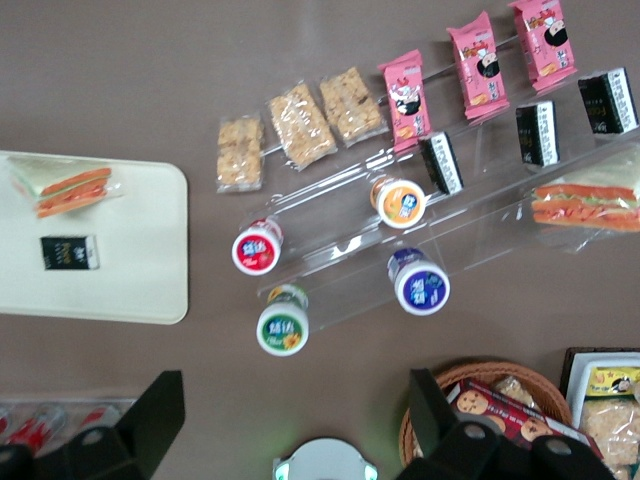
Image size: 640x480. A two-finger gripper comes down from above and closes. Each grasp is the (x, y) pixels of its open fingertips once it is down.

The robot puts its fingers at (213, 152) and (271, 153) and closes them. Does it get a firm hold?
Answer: Yes

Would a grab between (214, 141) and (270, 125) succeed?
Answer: Yes

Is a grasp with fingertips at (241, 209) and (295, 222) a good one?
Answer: No

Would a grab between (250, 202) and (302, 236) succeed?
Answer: No

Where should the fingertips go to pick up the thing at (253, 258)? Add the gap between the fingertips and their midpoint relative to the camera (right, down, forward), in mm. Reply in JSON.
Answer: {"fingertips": [[233, 229], [285, 262]], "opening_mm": 76, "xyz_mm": [-81, 7, 482]}

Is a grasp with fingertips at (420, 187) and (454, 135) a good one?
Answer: No

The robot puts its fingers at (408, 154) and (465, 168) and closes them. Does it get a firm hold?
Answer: Yes

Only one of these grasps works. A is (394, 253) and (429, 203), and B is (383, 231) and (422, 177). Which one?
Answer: B

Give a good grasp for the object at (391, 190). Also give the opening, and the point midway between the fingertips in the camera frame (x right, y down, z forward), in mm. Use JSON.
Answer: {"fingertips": [[378, 226], [414, 174]], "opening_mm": 76, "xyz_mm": [88, -48, 471]}

